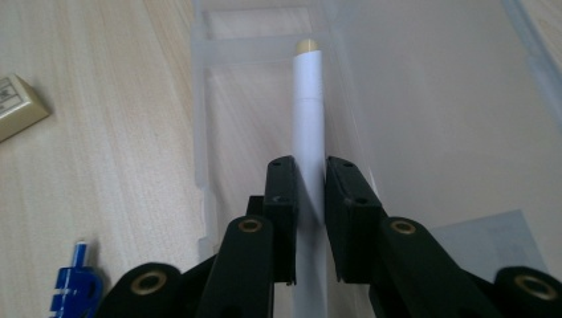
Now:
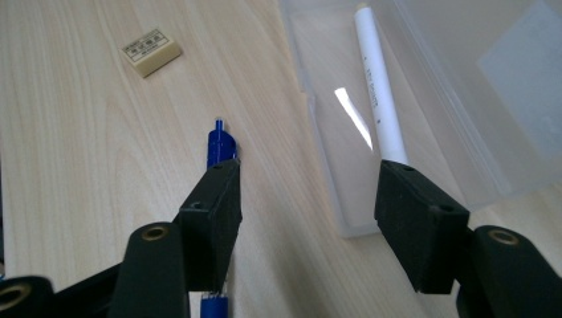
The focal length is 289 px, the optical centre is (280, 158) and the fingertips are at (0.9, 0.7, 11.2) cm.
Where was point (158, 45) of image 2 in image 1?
[5, 107]
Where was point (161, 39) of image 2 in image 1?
[11, 96]
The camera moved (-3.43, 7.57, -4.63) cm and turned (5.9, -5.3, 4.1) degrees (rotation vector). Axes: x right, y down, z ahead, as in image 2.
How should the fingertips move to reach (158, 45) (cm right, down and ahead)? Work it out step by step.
In image 1: (5, 107)
Lens distortion: small
Corrected for the turn = (5, 107) rotated by (-5.9, 5.3, -4.1) degrees = (52, 157)
Parallax in y = 157 - 45 = 112 px
Pixels from centre = 157 - 158 = -1 px
Depth = (focal length * move down - pixels from centre * move ahead) / parallax = (289 * 7.57 - (-1) * (-4.63)) / 112 = (2187.73 - 4.63) / 112 = 2183.1 / 112 = 19.5 cm
Right of the camera = (x - centre x) * depth / focal length = (158 - 280) * 19.5 / 289 = -8.2 cm
Down from the camera = (y - centre y) * depth / focal length = (45 - 158) * 19.5 / 289 = -7.6 cm
Offset = (right, down, depth) - fingertips = (-8.2, -7.6, 19.5) - (0.9, 0.7, 11.2) = (-9.1, -8.3, 8.3) cm
Between the fingers? no
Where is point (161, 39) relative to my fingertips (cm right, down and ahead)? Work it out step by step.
In image 1: (11, 96)
Lens distortion: small
Corrected for the turn = (11, 96) rotated by (-5.9, 5.3, -4.1) degrees = (58, 147)
Parallax in y = 147 - 39 = 108 px
Pixels from centre = 147 - 158 = -11 px
Depth = (focal length * move down - pixels from centre * move ahead) / parallax = (289 * 7.57 - (-11) * (-4.63)) / 108 = (2187.73 - 50.93) / 108 = 2136.8 / 108 = 19.8 cm
Right of the camera ≈ -8.3 cm
Down from the camera ≈ -8.3 cm
Offset = (right, down, depth) - fingertips = (-8.3, -8.3, 19.8) - (0.9, 0.7, 11.2) = (-9.2, -9.0, 8.6) cm
Between the fingers? no
